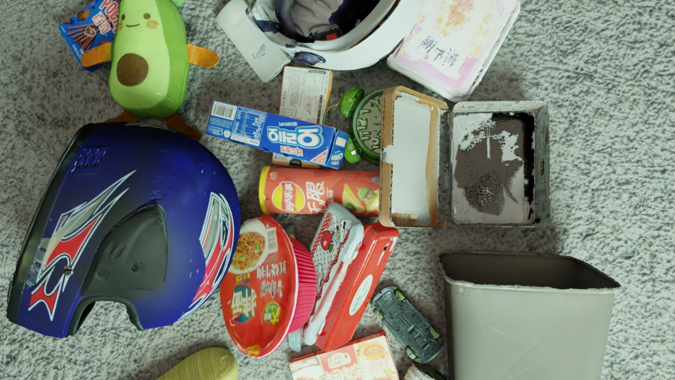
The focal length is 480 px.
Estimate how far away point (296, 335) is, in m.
0.74
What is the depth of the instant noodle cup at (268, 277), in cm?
68.6
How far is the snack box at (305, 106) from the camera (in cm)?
74.6
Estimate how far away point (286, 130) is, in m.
0.67
